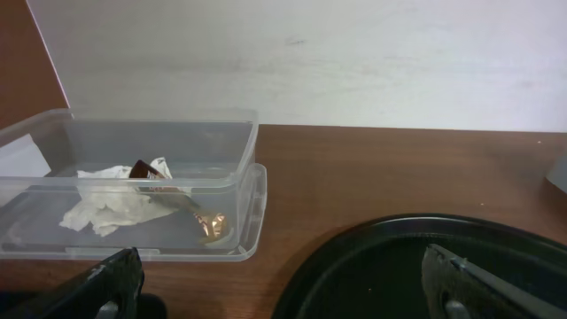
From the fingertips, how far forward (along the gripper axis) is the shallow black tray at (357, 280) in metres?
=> 0.130 m
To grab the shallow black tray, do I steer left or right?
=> right
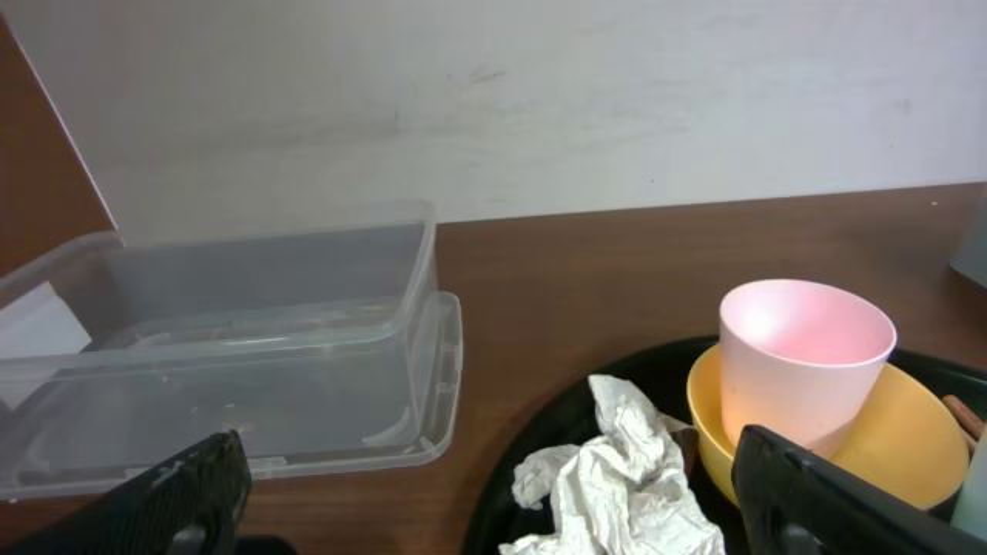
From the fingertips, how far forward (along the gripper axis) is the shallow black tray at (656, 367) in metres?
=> 0.211 m
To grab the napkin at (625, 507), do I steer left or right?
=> right
